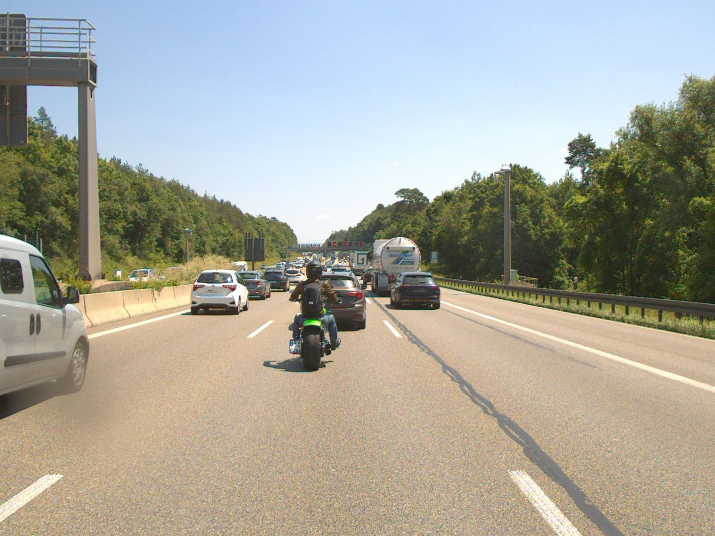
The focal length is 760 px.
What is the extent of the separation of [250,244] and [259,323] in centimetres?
4723

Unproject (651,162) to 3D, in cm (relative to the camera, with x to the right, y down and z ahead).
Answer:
(1770, -605, 4568)

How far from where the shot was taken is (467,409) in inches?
330

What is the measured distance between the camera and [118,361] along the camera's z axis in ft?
41.4

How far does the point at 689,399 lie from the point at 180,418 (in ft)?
19.9

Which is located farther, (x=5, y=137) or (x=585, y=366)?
(x=5, y=137)

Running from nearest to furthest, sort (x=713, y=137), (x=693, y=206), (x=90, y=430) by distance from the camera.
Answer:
(x=90, y=430)
(x=693, y=206)
(x=713, y=137)

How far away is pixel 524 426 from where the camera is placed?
772 cm

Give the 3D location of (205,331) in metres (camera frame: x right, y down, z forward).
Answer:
(-3.84, 1.53, 19.09)

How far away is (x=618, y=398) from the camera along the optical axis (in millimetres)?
9226

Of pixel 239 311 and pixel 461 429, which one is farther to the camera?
pixel 239 311

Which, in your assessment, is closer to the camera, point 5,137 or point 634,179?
point 5,137

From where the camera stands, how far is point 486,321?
23391mm

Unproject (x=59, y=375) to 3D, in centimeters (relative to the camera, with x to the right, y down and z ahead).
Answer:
(-345, 118, 872)

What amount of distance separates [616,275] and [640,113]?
41.9 feet

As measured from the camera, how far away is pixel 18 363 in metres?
7.45

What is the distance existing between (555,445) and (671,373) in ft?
18.8

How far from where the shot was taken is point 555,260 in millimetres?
78872

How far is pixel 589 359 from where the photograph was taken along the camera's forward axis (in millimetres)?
13484

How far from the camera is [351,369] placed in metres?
11.7

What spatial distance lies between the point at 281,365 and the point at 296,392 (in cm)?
255

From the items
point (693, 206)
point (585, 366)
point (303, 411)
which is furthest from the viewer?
point (693, 206)

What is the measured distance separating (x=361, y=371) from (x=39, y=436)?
18.3 ft
